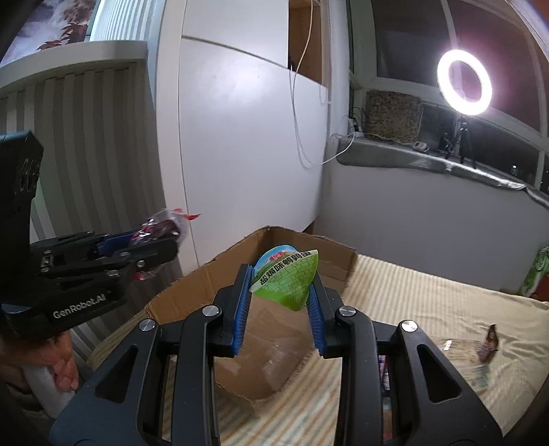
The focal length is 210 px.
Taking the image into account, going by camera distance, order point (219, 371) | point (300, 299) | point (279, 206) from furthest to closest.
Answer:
point (279, 206) → point (219, 371) → point (300, 299)

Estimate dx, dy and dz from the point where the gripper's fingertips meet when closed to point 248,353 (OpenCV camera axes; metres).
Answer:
(-0.031, 0.118, 0.074)

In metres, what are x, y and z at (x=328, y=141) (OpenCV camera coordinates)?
(0.200, -0.283, 0.739)

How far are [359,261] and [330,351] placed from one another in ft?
1.096

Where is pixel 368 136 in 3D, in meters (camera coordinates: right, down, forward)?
(0.527, -0.458, 1.060)

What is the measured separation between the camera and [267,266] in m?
0.105

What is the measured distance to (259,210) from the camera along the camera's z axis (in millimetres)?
483

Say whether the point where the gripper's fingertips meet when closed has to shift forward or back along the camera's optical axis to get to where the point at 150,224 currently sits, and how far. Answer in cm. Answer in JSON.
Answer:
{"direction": "forward", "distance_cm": 2.3}

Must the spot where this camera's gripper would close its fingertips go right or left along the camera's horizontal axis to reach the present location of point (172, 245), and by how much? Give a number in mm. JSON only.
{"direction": "left", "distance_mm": 79}

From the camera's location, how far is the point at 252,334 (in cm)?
22.8

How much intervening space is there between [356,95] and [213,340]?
1498 mm

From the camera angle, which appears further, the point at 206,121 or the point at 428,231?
the point at 428,231

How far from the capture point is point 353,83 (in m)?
1.017

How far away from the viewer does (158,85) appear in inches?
7.64

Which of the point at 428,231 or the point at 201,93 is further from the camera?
the point at 428,231

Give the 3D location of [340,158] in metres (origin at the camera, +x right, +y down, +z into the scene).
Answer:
(0.242, -0.218, 0.735)

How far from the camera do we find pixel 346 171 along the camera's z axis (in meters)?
0.744

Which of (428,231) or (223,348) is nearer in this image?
(223,348)

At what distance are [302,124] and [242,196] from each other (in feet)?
0.975

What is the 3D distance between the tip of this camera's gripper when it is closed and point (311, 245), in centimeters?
21.8

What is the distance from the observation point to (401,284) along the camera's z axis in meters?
0.300

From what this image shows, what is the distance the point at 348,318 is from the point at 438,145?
1425 millimetres

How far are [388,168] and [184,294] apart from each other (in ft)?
2.335

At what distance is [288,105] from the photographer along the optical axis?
0.472 metres

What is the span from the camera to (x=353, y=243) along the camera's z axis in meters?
0.827

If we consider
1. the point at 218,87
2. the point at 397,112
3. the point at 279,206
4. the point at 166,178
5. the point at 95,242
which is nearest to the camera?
the point at 95,242

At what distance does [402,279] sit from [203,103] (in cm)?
43.7
